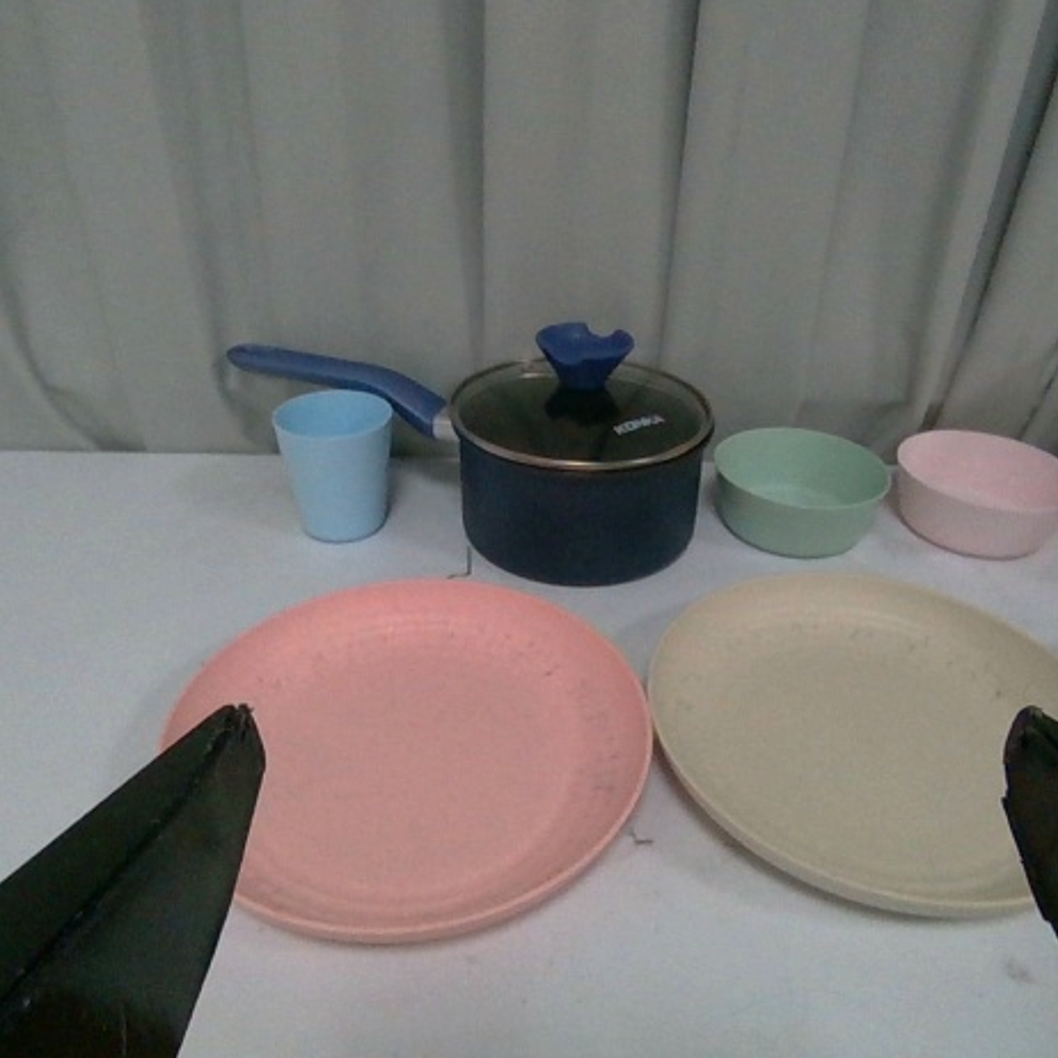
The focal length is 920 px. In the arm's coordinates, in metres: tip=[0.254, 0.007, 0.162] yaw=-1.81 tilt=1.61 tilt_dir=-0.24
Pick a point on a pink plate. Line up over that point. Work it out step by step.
Pink plate: at (456, 736)
Going straight down, the gripper lands: below the picture
Offset right in the picture ≈ -0.035 m
Offset up in the picture ≈ 0.274 m
Picture right, in the arm's axes = (cos(yaw), sin(yaw)) = (cos(-1.81), sin(-1.81)) = (-0.237, -0.972)
Picture up, in the arm's axes = (-sin(yaw), cos(yaw)) = (0.972, -0.237)
Move = offset right × picture right + offset up × picture up = -0.035 × (-0.237, -0.972) + 0.274 × (0.972, -0.237) = (0.275, -0.031) m
Target = tip + move = (0.254, 0.007) + (0.275, -0.031) = (0.529, -0.024) m
Length of the move = √(0.275² + (-0.031)²) = 0.277 m
Lined up already (within 0.02 m)? 0.277 ≥ 0.02, so no
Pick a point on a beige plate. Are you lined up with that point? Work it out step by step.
Beige plate: at (834, 708)
Going straight down, the gripper lands: below the picture
Offset right in the picture ≈ 0.160 m
Offset up in the picture ≈ 0.292 m
Picture right, in the arm's axes = (cos(yaw), sin(yaw)) = (cos(-1.81), sin(-1.81)) = (-0.237, -0.972)
Picture up, in the arm's axes = (-sin(yaw), cos(yaw)) = (0.972, -0.237)
Move = offset right × picture right + offset up × picture up = 0.160 × (-0.237, -0.972) + 0.292 × (0.972, -0.237) = (0.246, -0.225) m
Target = tip + move = (0.254, 0.007) + (0.246, -0.225) = (0.500, -0.218) m
Length of the move = √(0.246² + (-0.225)²) = 0.333 m
Lined up (within 0.02 m)? 0.333 ≥ 0.02, so no
